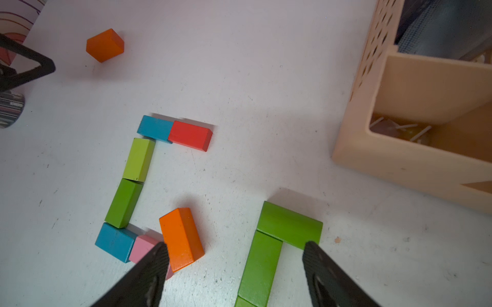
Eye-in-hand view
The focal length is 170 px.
Edge to edge, the green crosspiece spans 3.0 centimetres.
The camera is separated from the green crosspiece by 17.4 centimetres.
